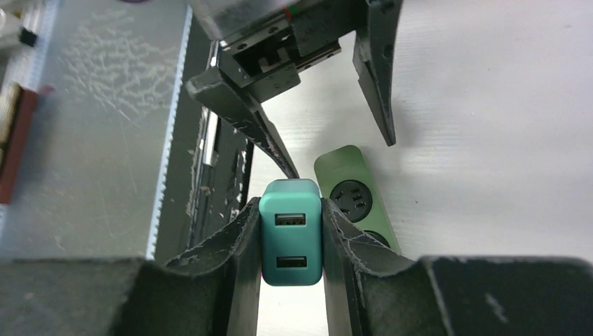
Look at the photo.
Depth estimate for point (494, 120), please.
The distance between the lens and point (494, 120) is 9.9in.
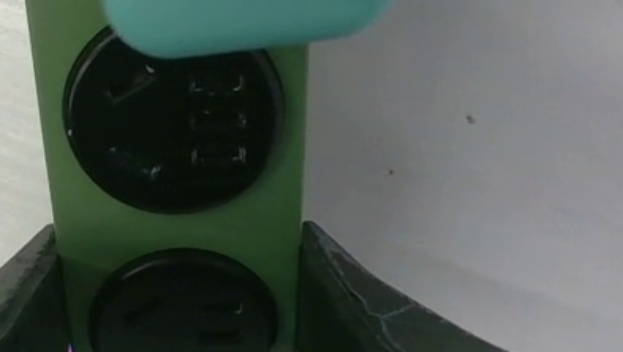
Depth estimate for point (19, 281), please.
The distance between the lens and point (19, 281) is 3.9in.
